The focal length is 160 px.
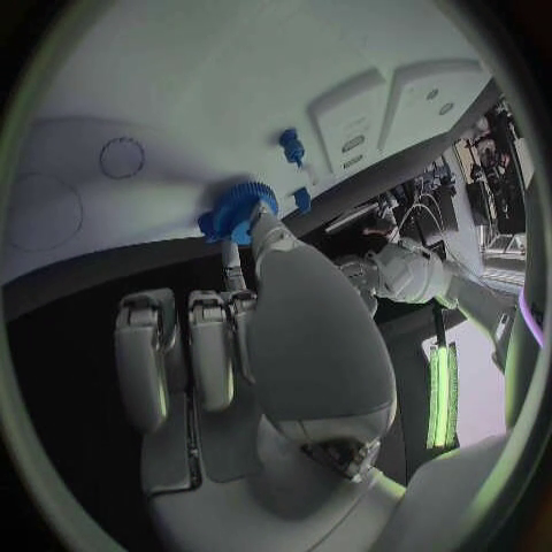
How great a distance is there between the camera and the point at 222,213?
12.0 centimetres

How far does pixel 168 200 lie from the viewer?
96mm

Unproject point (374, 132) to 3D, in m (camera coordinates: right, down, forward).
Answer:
(0.097, -0.109, 0.103)

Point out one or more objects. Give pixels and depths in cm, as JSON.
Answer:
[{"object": "blue gear", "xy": [235, 211], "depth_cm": 12.3}]

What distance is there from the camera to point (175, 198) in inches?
3.88

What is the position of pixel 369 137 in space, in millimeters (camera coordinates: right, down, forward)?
(95, -108, 109)

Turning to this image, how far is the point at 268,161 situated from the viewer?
0.114 metres

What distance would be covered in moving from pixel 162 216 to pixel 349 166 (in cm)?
20.3

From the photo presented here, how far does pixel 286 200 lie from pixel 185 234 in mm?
139

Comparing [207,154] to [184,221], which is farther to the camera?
[184,221]

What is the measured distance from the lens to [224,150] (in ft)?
0.274

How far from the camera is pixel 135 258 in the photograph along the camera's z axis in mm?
143

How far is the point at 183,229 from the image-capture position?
150mm

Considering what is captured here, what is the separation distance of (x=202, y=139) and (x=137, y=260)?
164 millimetres

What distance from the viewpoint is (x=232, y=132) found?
0.074 m

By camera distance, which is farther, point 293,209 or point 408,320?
point 408,320

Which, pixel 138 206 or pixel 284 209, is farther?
pixel 284 209

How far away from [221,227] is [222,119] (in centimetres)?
7.7
